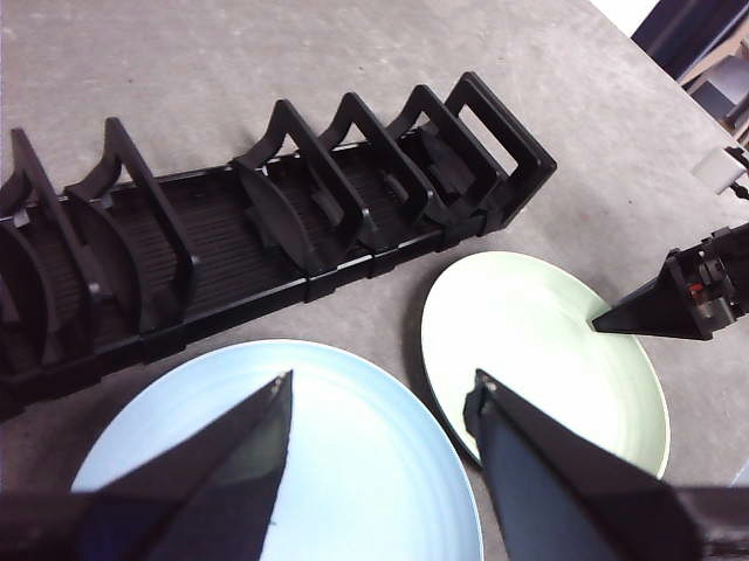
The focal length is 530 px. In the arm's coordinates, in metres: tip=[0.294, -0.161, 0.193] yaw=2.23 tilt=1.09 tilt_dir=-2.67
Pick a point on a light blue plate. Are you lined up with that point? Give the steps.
Light blue plate: at (376, 487)
Going straight down, the gripper lands at: (259, 558)
Gap right in the image ≈ 0.058 m
Gap up in the image ≈ 0.039 m
Image right, in the arm's axes = (cos(yaw), sin(yaw)) = (cos(2.23), sin(2.23)) = (-0.612, 0.790)
Image up, in the arm's axes = (-sin(yaw), cos(yaw)) = (-0.790, -0.612)
Move = gap right × image right + gap up × image up = 0.058 × (-0.612, 0.790) + 0.039 × (-0.790, -0.612) = (-0.066, 0.022) m
Target = tip + move = (0.294, -0.161) + (-0.066, 0.022) = (0.228, -0.139) m
Length of the move = √((-0.066)² + 0.022²) = 0.070 m
Lined up (within 0.02 m)? 0.070 ≥ 0.02, so no
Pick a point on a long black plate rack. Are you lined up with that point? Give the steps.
Long black plate rack: at (121, 274)
Going straight down, the gripper lands at: (259, 558)
Gap right in the image ≈ -0.103 m
Gap up in the image ≈ 0.130 m
Image right, in the arm's axes = (cos(yaw), sin(yaw)) = (cos(2.23), sin(2.23)) = (-0.612, 0.790)
Image up, in the arm's axes = (-sin(yaw), cos(yaw)) = (-0.790, -0.612)
Move = gap right × image right + gap up × image up = -0.103 × (-0.612, 0.790) + 0.130 × (-0.790, -0.612) = (-0.040, -0.161) m
Target = tip + move = (0.294, -0.161) + (-0.040, -0.161) = (0.254, -0.322) m
Length of the move = √((-0.040)² + (-0.161)²) = 0.166 m
Lined up (within 0.02 m)? 0.166 ≥ 0.02, so no
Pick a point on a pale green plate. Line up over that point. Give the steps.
Pale green plate: at (506, 314)
Going straight down, the gripper lands at: (259, 558)
Gap right in the image ≈ 0.164 m
Gap up in the image ≈ 0.184 m
Image right, in the arm's axes = (cos(yaw), sin(yaw)) = (cos(2.23), sin(2.23)) = (-0.612, 0.790)
Image up, in the arm's axes = (-sin(yaw), cos(yaw)) = (-0.790, -0.612)
Move = gap right × image right + gap up × image up = 0.164 × (-0.612, 0.790) + 0.184 × (-0.790, -0.612) = (-0.246, 0.017) m
Target = tip + move = (0.294, -0.161) + (-0.246, 0.017) = (0.048, -0.144) m
Length of the move = √((-0.246)² + 0.017²) = 0.247 m
Already lined up (within 0.02 m)? 0.247 ≥ 0.02, so no
